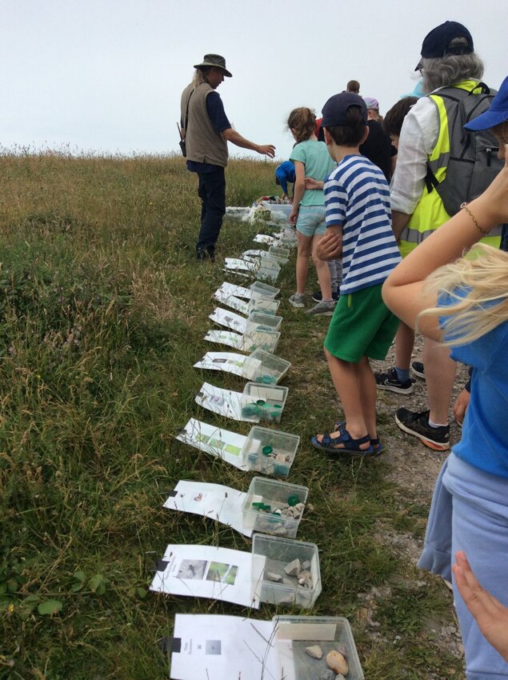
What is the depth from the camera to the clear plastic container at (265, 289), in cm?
424.2
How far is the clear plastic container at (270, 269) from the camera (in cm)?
484.0
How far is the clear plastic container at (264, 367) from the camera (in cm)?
307.4
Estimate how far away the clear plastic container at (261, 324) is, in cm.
369.3
